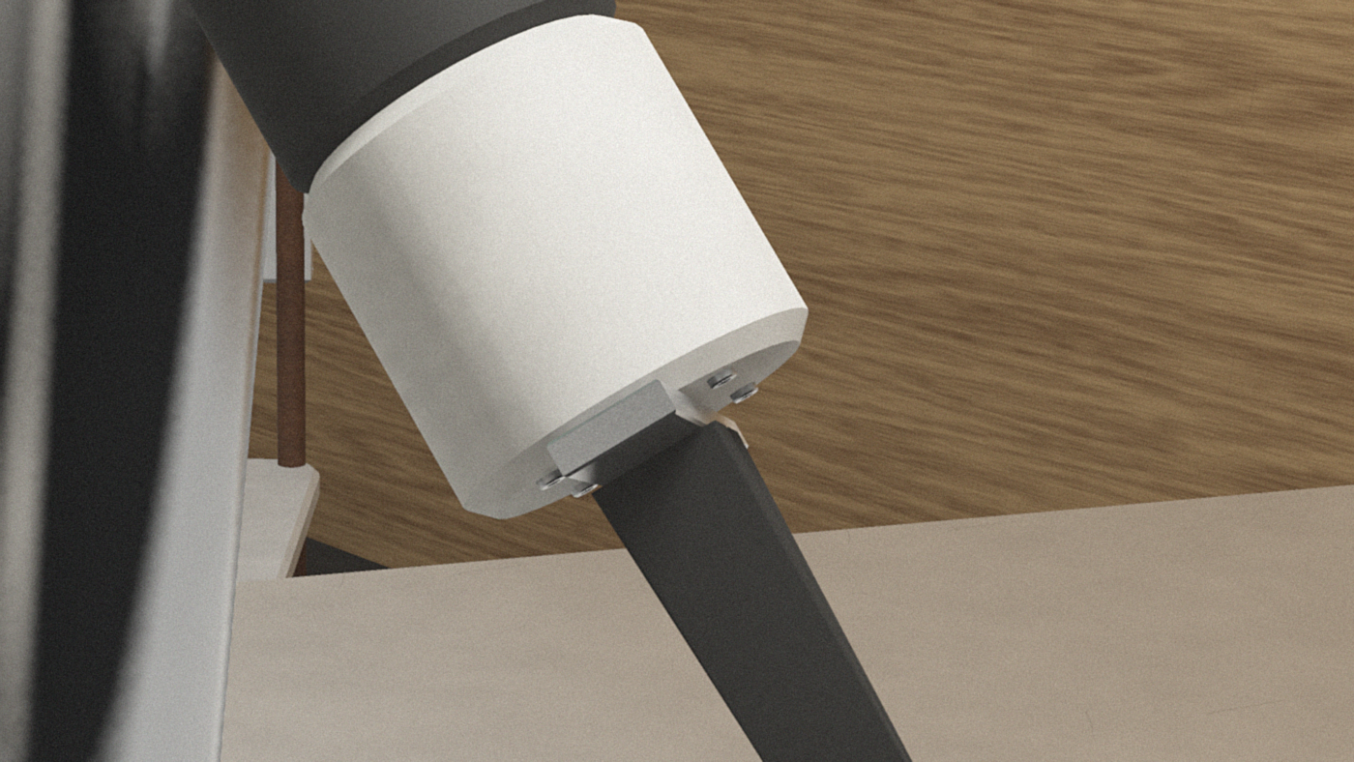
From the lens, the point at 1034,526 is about 165 cm away.
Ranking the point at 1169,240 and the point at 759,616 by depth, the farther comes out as the point at 1169,240.
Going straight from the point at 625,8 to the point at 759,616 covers 312 cm.
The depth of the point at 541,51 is 47 cm.
